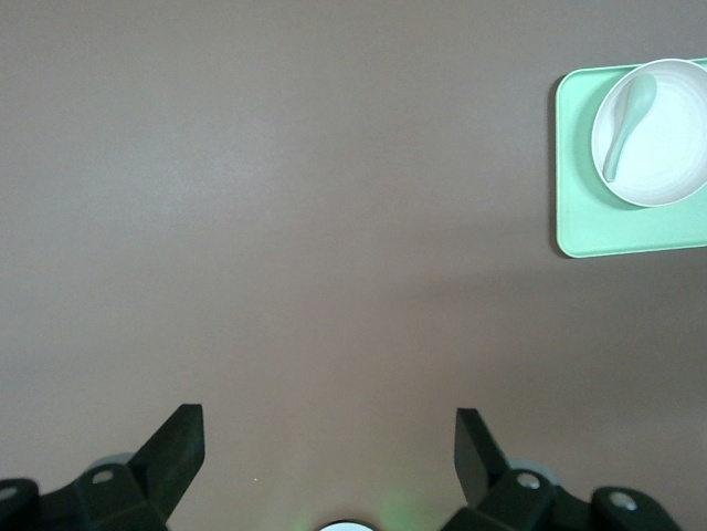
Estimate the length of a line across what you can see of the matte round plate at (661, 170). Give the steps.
Physical size ≈ 19.5 cm
Edges: (649, 63), (649, 206)
Size in the image = 206 - 63 = 143 px
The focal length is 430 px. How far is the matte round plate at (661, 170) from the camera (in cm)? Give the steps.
Depth = focal length · physical size / size in the image = 430 · 19.5 / 143 = 58.6 cm
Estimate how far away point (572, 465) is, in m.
0.701
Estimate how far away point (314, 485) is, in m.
0.697
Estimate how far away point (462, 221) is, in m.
0.632
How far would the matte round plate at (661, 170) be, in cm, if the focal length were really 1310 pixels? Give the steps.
Depth = focal length · physical size / size in the image = 1310 · 19.5 / 143 = 178.6 cm
